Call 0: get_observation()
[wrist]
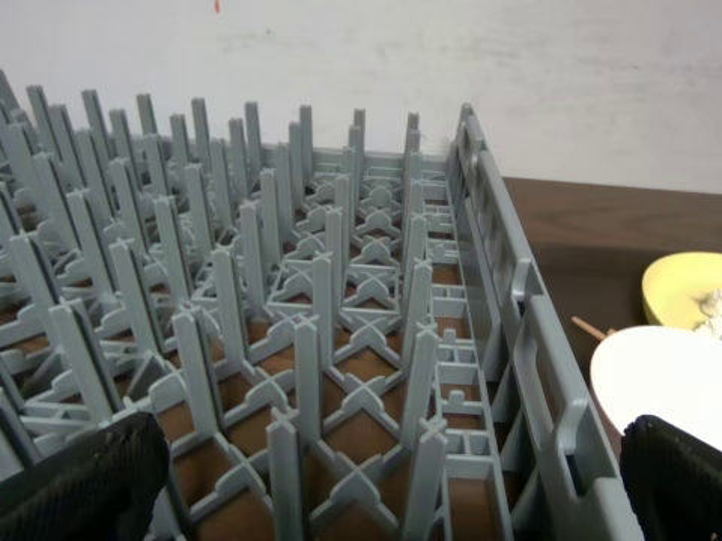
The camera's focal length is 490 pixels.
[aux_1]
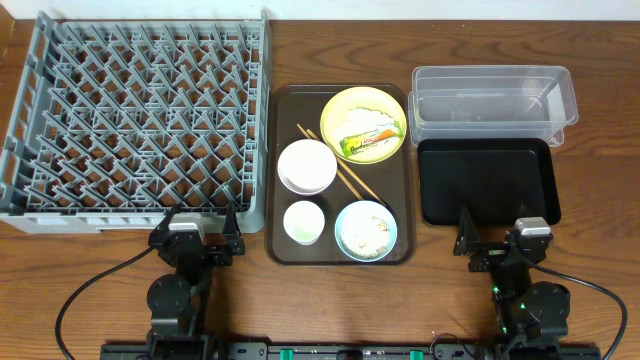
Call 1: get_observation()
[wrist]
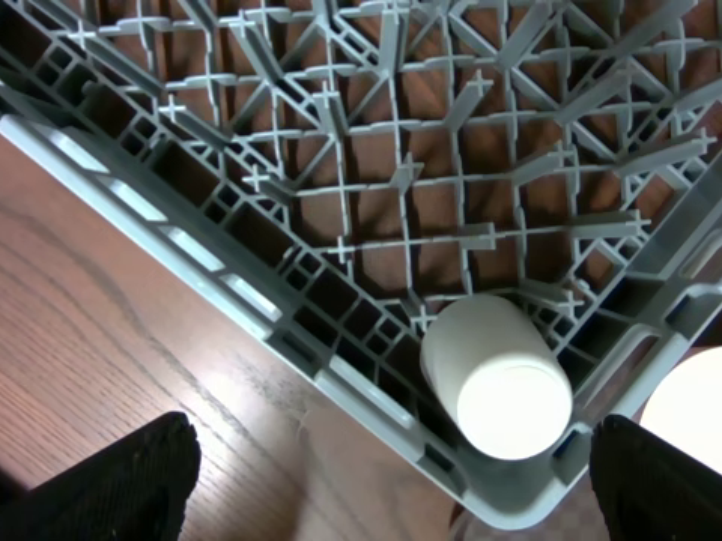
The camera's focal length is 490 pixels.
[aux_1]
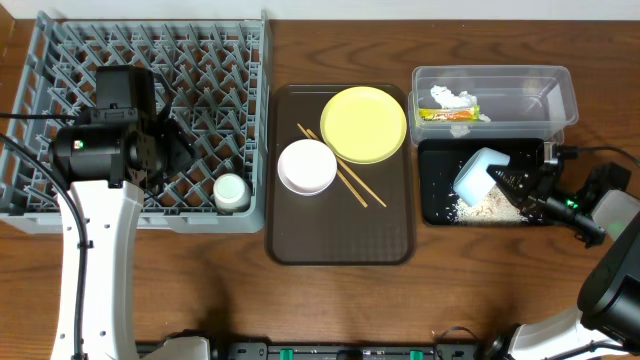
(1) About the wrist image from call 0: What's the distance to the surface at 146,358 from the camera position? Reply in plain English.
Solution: The surface at 146,358 is at a depth of 29.8 cm.
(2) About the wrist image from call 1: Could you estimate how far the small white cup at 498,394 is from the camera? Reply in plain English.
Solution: Looking through the camera, the small white cup at 498,394 is about 22.9 cm away.
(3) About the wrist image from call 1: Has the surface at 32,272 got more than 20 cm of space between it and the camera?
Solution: Yep
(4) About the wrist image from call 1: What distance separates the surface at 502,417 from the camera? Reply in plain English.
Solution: The camera sees the surface at 502,417 at a depth of 23.1 cm.
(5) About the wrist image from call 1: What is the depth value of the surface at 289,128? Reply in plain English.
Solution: The distance from the camera to the surface at 289,128 is 31.9 cm.
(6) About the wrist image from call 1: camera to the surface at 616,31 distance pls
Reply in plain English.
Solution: The surface at 616,31 sits 30.7 cm from the camera.
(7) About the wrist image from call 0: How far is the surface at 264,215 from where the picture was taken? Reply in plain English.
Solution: Along the camera's viewing axis, the surface at 264,215 is 37.0 cm out.
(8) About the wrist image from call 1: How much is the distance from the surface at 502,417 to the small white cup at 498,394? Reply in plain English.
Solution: The direct distance between the surface at 502,417 and the small white cup at 498,394 works out to 1.2 cm.
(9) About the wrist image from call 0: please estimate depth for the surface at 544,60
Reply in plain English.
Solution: The surface at 544,60 appears at a camera distance of 51.6 cm.
